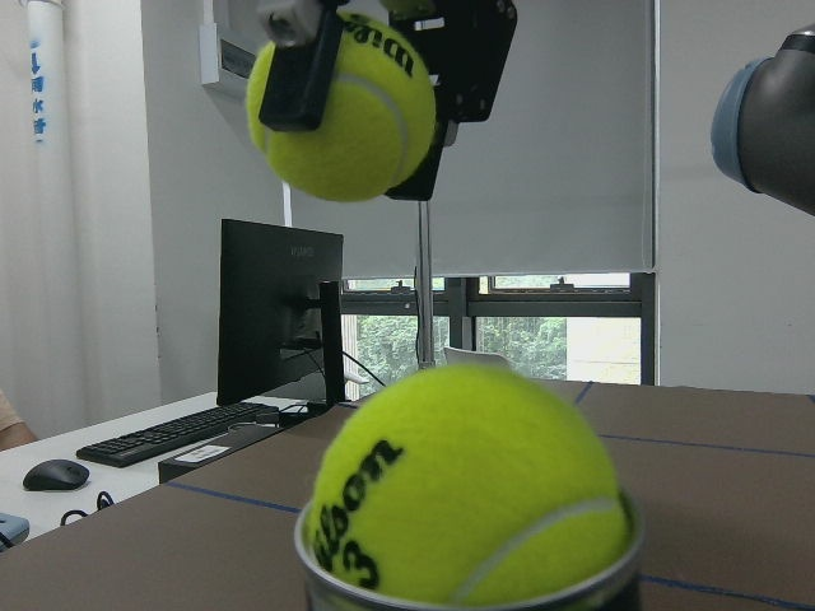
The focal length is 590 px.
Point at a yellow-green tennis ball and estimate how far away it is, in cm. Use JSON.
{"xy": [372, 139], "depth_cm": 19.0}
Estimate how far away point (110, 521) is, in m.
0.628
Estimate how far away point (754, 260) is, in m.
2.145
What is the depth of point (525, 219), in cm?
254.6
